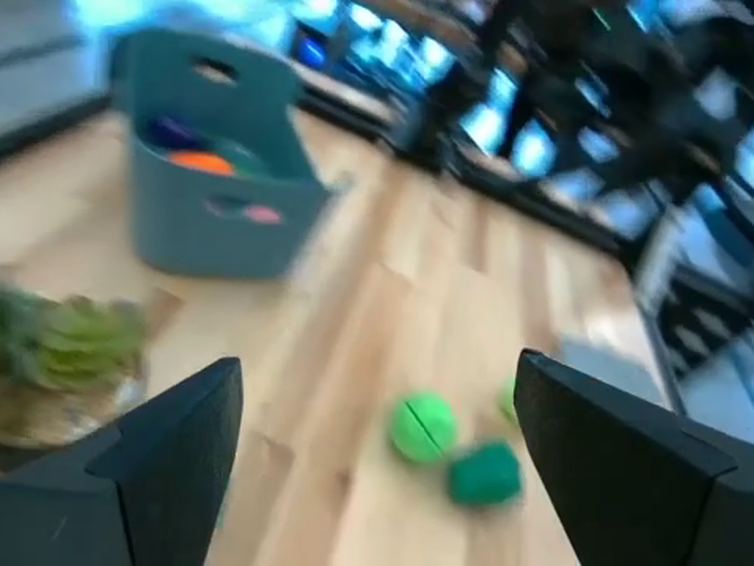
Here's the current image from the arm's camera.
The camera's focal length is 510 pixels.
Find the depth of the green toy at pixel (423, 422). -> 14.4 inches
Quick one: is the green toy at pixel (423, 422) under 0.9 inches wide? -> no
